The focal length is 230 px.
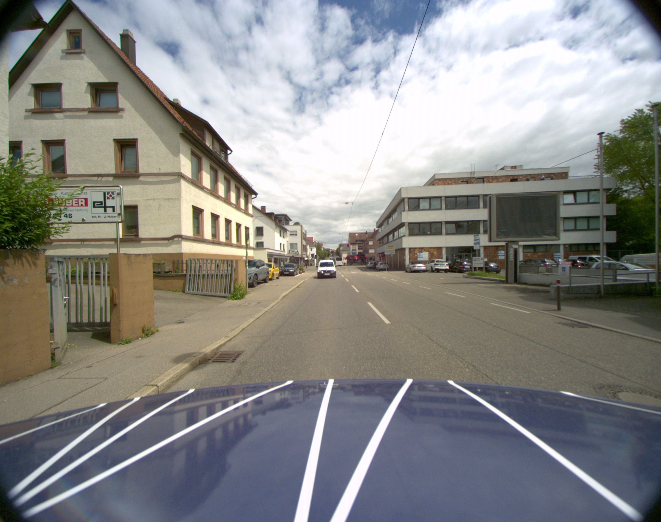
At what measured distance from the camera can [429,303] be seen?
9178mm

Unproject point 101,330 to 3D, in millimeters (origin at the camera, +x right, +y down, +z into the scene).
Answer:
(-4919, 1429, 4949)

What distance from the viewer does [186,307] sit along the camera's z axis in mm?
8395

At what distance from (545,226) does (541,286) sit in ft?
12.3

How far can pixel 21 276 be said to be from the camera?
2896mm

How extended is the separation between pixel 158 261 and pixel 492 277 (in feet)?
68.6

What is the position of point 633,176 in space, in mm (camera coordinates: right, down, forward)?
(39356, -11312, 30254)

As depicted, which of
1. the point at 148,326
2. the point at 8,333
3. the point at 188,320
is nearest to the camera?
the point at 8,333

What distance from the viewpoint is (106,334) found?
4.10m

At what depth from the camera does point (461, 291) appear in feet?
39.1

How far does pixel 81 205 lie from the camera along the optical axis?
4.37 metres

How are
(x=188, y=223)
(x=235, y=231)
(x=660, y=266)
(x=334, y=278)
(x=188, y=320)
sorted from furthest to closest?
1. (x=334, y=278)
2. (x=235, y=231)
3. (x=188, y=223)
4. (x=660, y=266)
5. (x=188, y=320)

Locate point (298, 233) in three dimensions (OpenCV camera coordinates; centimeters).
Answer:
(-833, -748, 5843)

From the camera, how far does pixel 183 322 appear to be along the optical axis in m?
6.61

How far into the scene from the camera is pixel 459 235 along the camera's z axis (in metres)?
32.8

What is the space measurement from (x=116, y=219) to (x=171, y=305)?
16.3ft

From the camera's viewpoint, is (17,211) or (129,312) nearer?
(17,211)

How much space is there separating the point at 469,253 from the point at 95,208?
124 feet

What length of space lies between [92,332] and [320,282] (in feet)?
47.4

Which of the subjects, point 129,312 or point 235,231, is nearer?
point 129,312

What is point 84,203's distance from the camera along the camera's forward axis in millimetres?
4333

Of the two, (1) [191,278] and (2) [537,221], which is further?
(2) [537,221]

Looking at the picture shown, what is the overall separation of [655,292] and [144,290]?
13601mm
